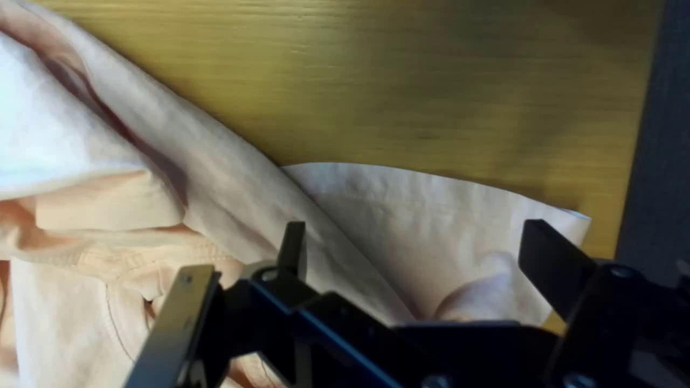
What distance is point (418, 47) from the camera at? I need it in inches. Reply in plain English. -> Looking through the camera, point (418, 47) is about 7.6 inches away.
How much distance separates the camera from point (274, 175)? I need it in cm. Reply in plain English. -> The depth of point (274, 175) is 18.2 centimetres.
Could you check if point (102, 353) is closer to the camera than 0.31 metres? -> Yes
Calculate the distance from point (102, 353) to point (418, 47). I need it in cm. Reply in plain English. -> Between point (102, 353) and point (418, 47), the distance is 22.7 centimetres.
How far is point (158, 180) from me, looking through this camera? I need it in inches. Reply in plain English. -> The depth of point (158, 180) is 6.1 inches.
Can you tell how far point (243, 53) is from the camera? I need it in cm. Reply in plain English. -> Looking through the camera, point (243, 53) is about 19.9 centimetres away.
